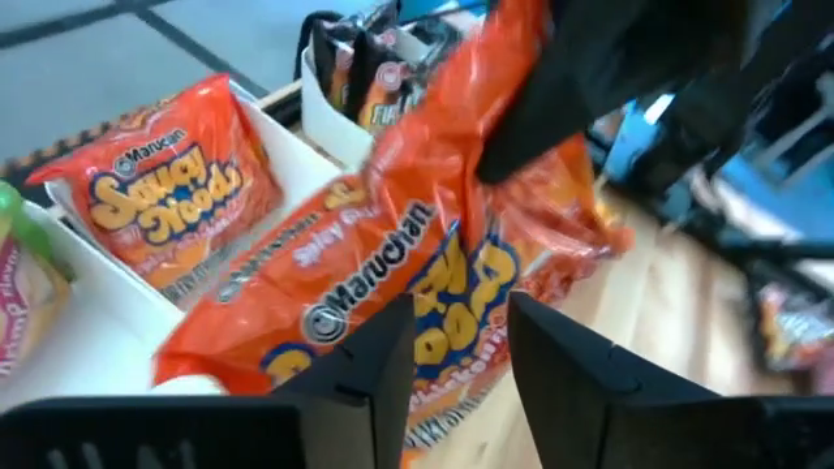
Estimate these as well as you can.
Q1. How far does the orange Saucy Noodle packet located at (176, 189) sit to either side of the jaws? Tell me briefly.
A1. Estimate: 16.3cm left.

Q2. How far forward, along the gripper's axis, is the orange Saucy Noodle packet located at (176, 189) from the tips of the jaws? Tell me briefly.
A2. The orange Saucy Noodle packet located at (176, 189): 15.8cm.

